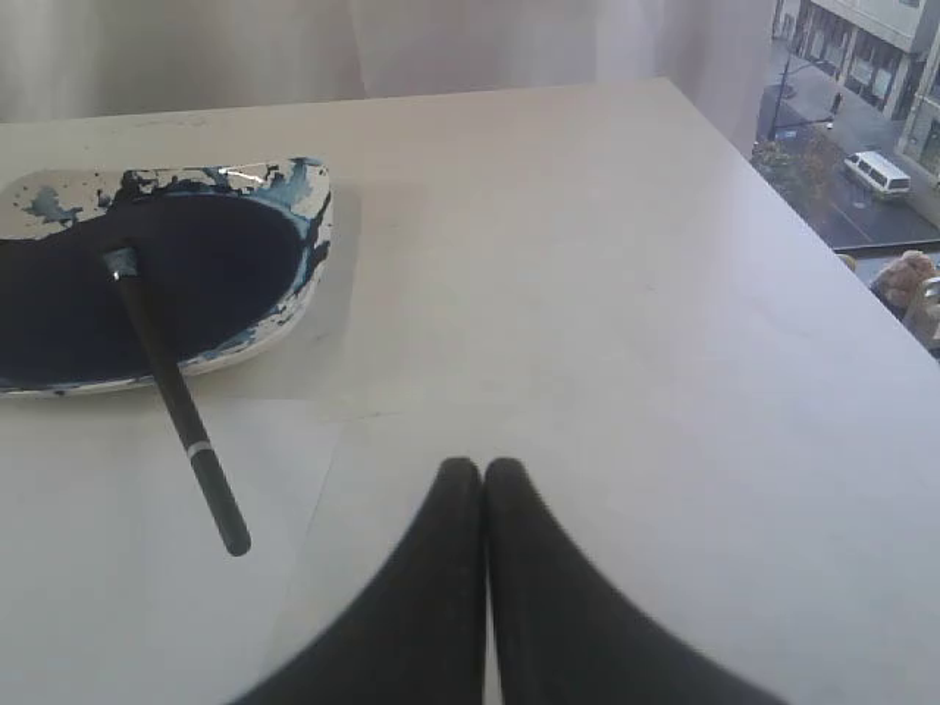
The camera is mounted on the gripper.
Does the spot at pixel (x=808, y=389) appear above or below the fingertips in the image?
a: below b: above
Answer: b
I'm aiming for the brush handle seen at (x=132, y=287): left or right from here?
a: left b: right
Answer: a
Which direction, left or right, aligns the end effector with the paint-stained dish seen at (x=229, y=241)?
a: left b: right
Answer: a
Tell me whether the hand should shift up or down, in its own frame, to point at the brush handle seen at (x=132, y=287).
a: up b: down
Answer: b
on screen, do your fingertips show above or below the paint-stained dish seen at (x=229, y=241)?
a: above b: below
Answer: b
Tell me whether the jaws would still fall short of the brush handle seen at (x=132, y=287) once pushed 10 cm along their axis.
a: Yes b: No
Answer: a
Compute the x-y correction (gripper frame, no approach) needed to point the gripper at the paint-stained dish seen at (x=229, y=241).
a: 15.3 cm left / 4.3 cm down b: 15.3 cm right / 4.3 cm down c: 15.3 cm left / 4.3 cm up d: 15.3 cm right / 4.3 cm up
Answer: a
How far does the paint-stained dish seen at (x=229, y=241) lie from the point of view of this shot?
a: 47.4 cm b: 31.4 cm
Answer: a
